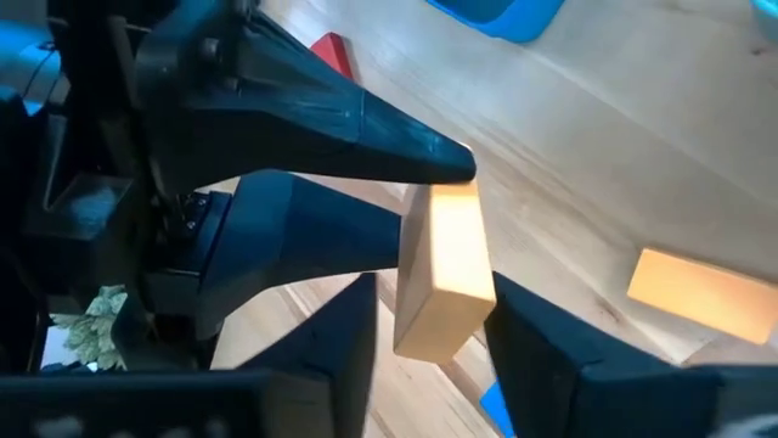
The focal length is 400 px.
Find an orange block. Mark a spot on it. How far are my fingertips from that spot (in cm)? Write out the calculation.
Where the fingertips would meet: at (432, 287), depth ≈ 10.9 cm
Orange block: at (444, 274), depth ≈ 8.5 cm
Forward = object depth - fingertip depth = 8.5 - 10.9 = -2.4 cm
Right of the fingertips ≈ 0.0 cm
Down from the fingertips ≈ -0.7 cm
Total distance = sqrt(forward^2 + right^2 + down^2) = sqrt((-2.4)^2 + 0.0^2 + (-0.7)^2) = 2.5 cm
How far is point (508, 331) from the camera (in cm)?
8.4
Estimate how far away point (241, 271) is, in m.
0.127
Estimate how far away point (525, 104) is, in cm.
25.8
